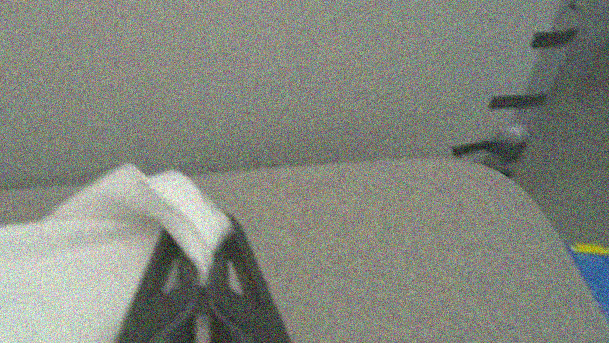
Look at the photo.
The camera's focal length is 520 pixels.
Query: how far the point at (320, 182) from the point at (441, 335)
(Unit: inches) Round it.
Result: around 7 inches
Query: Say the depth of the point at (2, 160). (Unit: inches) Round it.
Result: around 28 inches
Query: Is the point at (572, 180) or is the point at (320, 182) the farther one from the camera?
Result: the point at (572, 180)
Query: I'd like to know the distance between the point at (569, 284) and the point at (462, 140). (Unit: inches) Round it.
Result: around 13 inches
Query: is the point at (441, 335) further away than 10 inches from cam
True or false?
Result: true
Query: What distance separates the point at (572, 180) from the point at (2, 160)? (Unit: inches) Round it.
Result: around 40 inches
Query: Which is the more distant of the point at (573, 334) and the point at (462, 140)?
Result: the point at (462, 140)
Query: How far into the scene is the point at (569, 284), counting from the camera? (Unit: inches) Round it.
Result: around 19 inches
